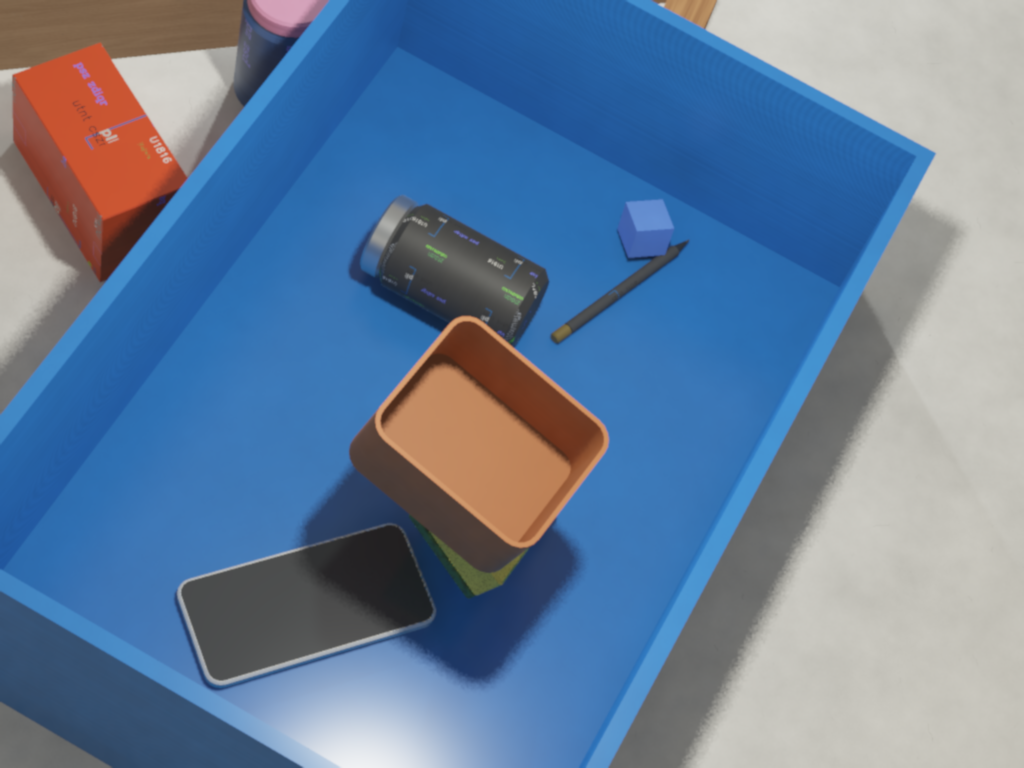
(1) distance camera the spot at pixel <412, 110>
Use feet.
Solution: Seen from the camera, the spot at pixel <412, 110> lies at a depth of 5.3 ft.
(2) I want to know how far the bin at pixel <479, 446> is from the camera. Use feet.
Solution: The z-distance from the camera to the bin at pixel <479, 446> is 4.5 ft.
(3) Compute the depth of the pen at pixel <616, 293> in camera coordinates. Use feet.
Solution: The distance from the camera to the pen at pixel <616, 293> is 5.1 ft.
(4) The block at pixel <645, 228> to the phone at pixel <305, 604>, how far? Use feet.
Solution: The straight-line distance between the block at pixel <645, 228> and the phone at pixel <305, 604> is 1.2 ft.
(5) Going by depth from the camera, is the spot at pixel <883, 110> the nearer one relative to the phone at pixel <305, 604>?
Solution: Nope
